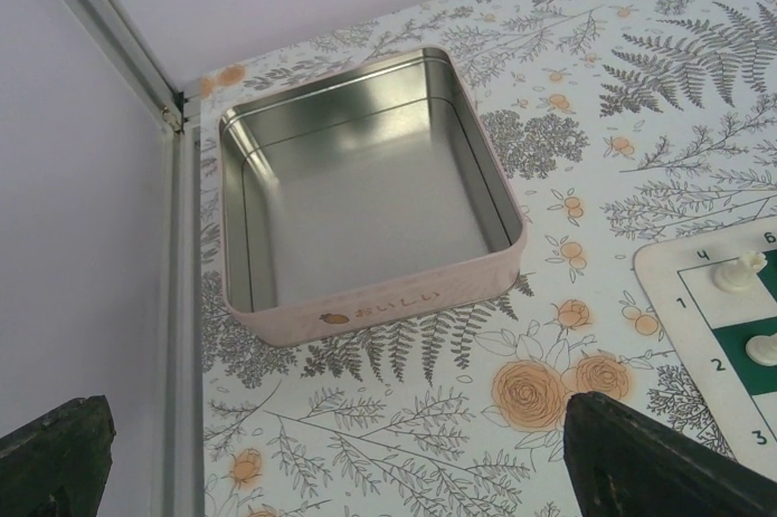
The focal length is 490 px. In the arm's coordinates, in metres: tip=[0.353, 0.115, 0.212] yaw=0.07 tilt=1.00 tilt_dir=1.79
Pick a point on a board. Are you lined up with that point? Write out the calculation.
Board: at (710, 318)
Where the gripper would land if it went straight down: (425, 498)
Error right in the picture ≈ 0.168 m
Error up in the picture ≈ 0.085 m
Picture right, in the arm's axes = (cos(yaw), sin(yaw)) = (cos(0.07), sin(0.07)) = (0.998, 0.070)
Picture up, in the arm's axes = (-sin(yaw), cos(yaw)) = (-0.070, 0.998)
Move = error right · picture right + error up · picture up = 0.168 · (0.998, 0.070) + 0.085 · (-0.070, 0.998) = (0.162, 0.097) m
Goal = tip + move = (0.353, 0.115) + (0.162, 0.097) = (0.515, 0.212) m
Distance to move = √(0.162² + 0.097²) = 0.189 m
Lined up (within 0.02 m)? 0.189 ≥ 0.02, so no
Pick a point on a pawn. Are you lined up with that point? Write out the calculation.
Pawn: at (737, 274)
Where the gripper would land if it went straight down: (425, 498)
Error right in the picture ≈ 0.185 m
Error up in the picture ≈ 0.105 m
Picture right, in the arm's axes = (cos(yaw), sin(yaw)) = (cos(0.07), sin(0.07)) = (0.998, 0.070)
Picture up, in the arm's axes = (-sin(yaw), cos(yaw)) = (-0.070, 0.998)
Move = error right · picture right + error up · picture up = 0.185 · (0.998, 0.070) + 0.105 · (-0.070, 0.998) = (0.177, 0.118) m
Goal = tip + move = (0.353, 0.115) + (0.177, 0.118) = (0.530, 0.233) m
Distance to move = √(0.177² + 0.118²) = 0.213 m
Lined up (within 0.02 m)? 0.213 ≥ 0.02, so no
